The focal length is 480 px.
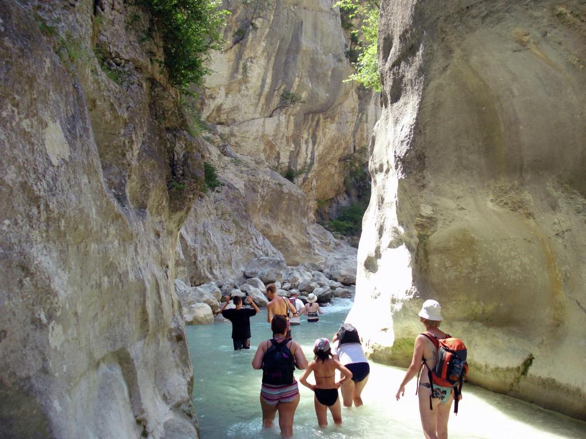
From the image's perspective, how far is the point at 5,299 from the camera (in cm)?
241

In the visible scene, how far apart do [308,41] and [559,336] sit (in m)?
27.2

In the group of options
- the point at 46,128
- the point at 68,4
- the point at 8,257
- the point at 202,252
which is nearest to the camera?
the point at 8,257

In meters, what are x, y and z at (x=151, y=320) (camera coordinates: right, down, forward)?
(-1.34, 0.96, 4.50)

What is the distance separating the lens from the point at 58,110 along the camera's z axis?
316cm

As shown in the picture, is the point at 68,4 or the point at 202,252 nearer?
the point at 68,4

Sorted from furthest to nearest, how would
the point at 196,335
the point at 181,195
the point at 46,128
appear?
the point at 196,335
the point at 181,195
the point at 46,128

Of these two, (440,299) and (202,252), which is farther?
(202,252)

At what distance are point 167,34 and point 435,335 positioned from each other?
513 centimetres

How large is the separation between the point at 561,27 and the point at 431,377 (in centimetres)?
387

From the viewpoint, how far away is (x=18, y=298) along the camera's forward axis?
249 centimetres

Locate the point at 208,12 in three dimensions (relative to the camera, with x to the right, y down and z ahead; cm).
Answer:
(-120, -293, 673)

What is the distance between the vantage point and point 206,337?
1089cm

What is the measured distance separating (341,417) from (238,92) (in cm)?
2509

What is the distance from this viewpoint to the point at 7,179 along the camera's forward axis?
2553 millimetres

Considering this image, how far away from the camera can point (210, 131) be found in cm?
2728

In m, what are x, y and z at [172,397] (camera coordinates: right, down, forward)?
(-1.15, 1.70, 4.55)

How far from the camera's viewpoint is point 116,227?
3.91 meters

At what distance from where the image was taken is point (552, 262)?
5.67 meters

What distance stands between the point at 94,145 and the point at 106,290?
1.15 metres

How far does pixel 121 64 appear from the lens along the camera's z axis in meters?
5.45

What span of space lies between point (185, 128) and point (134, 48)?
117 cm

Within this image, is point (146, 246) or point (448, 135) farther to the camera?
point (448, 135)
